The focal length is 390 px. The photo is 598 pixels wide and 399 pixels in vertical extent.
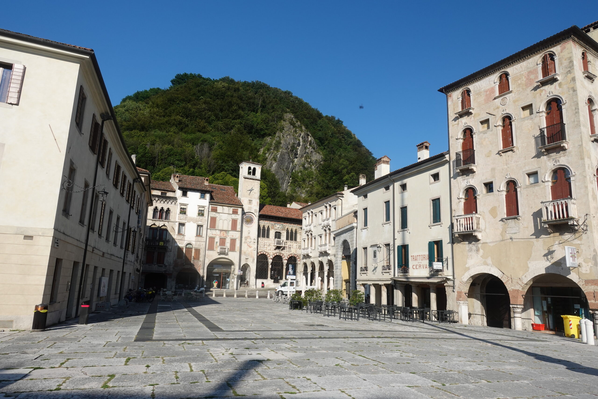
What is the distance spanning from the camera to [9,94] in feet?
45.5

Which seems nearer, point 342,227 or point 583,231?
point 583,231

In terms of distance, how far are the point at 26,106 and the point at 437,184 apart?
23.1 m

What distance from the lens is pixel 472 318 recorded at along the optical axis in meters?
23.5

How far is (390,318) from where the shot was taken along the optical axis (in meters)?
24.0

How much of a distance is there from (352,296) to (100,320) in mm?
14612

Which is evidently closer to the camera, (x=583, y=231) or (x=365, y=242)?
(x=583, y=231)

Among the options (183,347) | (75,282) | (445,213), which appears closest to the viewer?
(183,347)

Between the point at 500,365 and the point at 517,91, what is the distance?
17.9m

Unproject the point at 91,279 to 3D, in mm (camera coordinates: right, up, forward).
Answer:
(-10905, -4195, 20625)

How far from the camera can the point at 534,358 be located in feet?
36.2

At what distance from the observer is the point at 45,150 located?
1394 cm

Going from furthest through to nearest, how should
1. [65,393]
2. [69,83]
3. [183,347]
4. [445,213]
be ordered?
[445,213] → [69,83] → [183,347] → [65,393]

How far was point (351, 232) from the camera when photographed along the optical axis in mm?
38344

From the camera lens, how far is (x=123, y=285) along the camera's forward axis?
3200cm

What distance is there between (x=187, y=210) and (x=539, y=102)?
1838 inches

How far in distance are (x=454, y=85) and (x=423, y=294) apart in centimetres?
1480

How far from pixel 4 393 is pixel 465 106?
26.6m

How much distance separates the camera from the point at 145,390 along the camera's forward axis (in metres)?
6.11

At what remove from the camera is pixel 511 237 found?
21281mm

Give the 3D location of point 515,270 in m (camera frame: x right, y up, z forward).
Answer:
(11.49, -3.77, 20.75)

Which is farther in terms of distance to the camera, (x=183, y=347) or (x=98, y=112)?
(x=98, y=112)

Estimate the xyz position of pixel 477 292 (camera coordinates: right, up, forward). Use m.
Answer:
(10.86, -5.64, 23.81)
